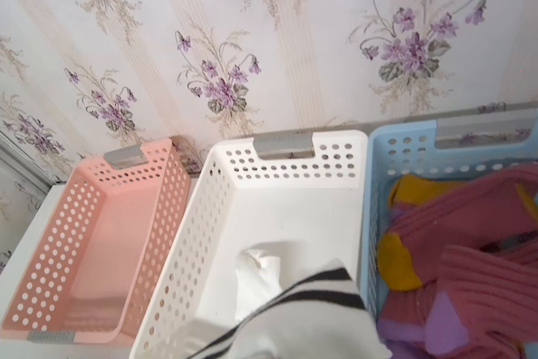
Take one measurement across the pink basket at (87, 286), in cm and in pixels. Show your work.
True span ≈ 29.9 cm
Edge pixels: (63, 342), (151, 142)
Apparent span = √((151 − 63)² + (342 − 142)²) = 219 px
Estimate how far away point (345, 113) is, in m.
0.430
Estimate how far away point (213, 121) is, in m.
0.498
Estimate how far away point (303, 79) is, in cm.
40.9
